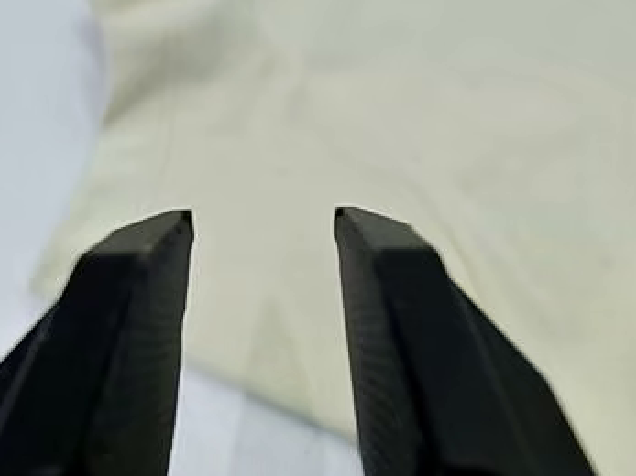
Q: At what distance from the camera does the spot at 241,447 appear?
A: Somewhere near 15.9 cm.
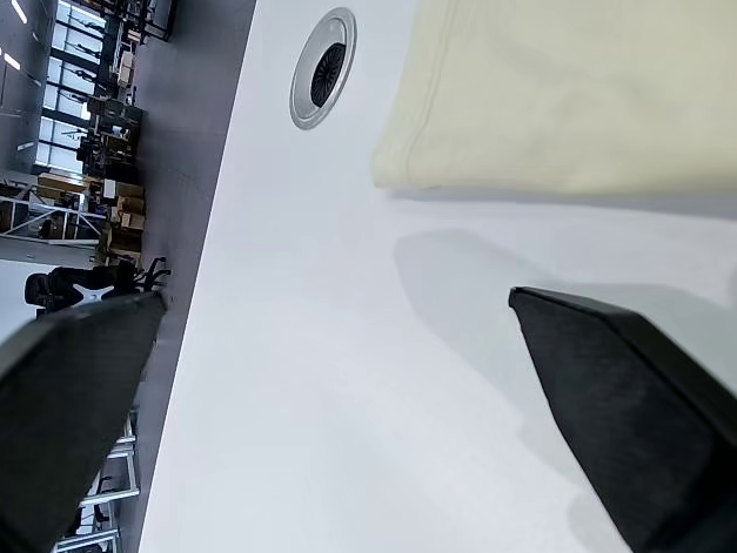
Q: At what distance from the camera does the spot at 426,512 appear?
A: Somewhere near 14.0 cm.
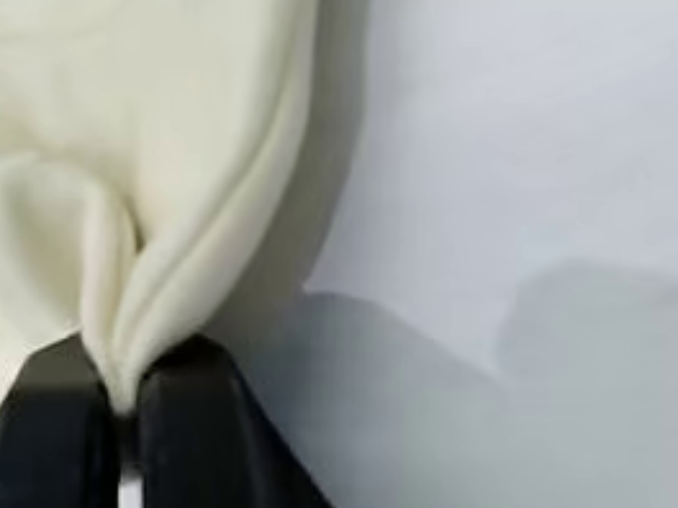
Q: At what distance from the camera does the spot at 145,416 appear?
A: Somewhere near 7.0 cm.
